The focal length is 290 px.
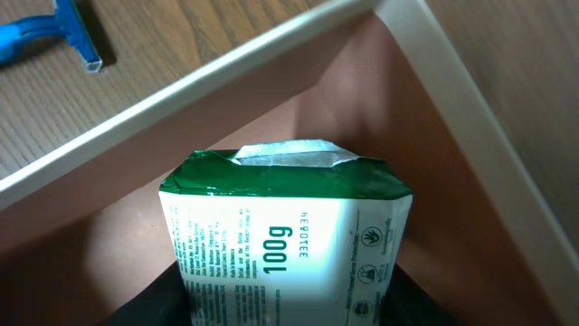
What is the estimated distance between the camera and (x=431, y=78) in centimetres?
7.7

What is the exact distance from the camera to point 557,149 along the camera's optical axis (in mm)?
173

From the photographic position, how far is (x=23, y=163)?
13.9 cm

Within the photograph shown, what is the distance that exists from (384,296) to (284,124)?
10.3 centimetres

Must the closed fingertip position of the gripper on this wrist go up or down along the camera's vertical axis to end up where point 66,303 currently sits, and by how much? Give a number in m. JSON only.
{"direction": "down", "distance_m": 0.033}

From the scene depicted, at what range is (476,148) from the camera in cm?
7.9

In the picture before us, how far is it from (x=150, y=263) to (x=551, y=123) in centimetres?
23.8

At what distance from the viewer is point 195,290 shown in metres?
0.065

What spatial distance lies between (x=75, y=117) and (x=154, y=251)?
76 mm

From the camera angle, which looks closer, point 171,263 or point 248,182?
point 248,182

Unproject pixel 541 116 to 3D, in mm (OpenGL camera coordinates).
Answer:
(151, 27, -172)

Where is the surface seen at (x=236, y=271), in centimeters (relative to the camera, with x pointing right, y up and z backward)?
(-1.1, -2.3, -6.2)

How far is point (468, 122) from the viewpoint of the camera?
0.254 feet

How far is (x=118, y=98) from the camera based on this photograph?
145mm

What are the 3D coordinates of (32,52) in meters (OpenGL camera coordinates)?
(-0.123, 0.052, -0.140)

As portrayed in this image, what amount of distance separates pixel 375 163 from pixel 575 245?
0.609 ft

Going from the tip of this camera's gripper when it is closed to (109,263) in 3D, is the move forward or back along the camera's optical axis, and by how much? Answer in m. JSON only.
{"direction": "forward", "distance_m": 0.046}

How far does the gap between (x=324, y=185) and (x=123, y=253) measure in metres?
0.125

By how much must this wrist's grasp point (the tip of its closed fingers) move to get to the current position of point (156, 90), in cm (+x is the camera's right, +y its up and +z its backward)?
(-6.5, 7.1, -5.1)

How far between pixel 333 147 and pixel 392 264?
0.109ft

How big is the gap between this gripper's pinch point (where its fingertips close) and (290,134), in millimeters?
75

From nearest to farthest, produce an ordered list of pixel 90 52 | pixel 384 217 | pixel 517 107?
pixel 384 217
pixel 90 52
pixel 517 107

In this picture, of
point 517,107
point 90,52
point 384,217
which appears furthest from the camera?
point 517,107

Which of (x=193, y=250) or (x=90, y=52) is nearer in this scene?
(x=193, y=250)

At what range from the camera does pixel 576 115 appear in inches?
6.89

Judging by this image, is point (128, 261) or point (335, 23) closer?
point (335, 23)

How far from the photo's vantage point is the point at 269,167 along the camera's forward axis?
6.8cm
